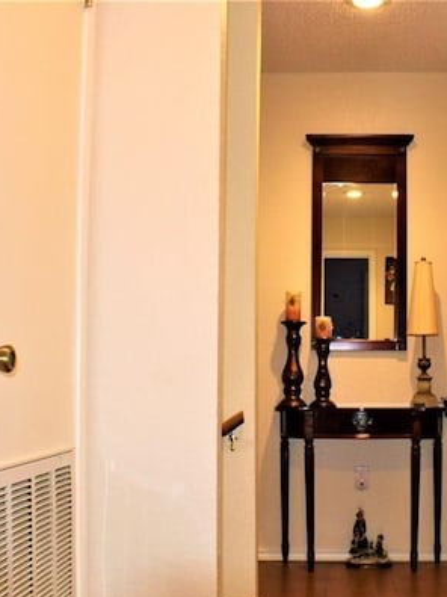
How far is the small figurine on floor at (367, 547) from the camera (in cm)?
354.1
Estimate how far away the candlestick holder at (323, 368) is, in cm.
356.1
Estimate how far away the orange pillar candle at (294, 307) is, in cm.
353.3
